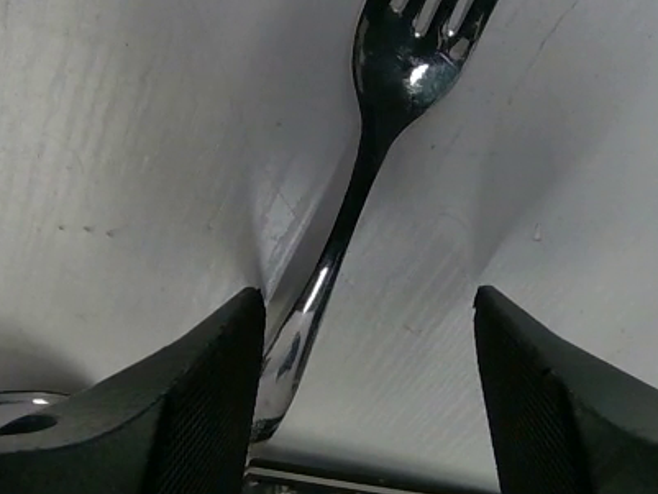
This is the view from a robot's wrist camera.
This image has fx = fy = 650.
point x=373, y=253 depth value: 15.1 cm
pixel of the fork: x=414, y=56
